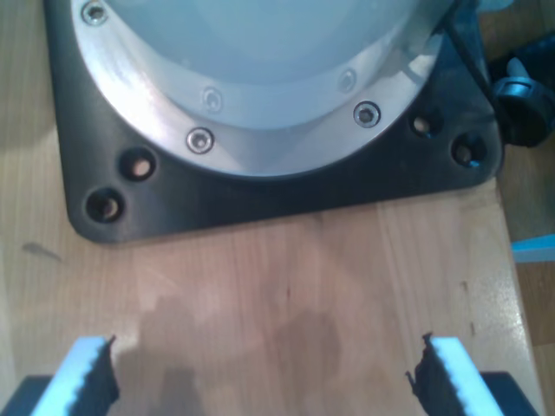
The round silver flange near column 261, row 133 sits 14.2cm from the camera.
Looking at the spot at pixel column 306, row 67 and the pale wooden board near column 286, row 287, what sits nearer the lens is the spot at pixel column 306, row 67.
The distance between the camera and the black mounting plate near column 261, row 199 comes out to 16.6cm.
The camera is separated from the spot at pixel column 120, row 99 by 16.3cm.
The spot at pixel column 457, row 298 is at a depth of 17.9cm.
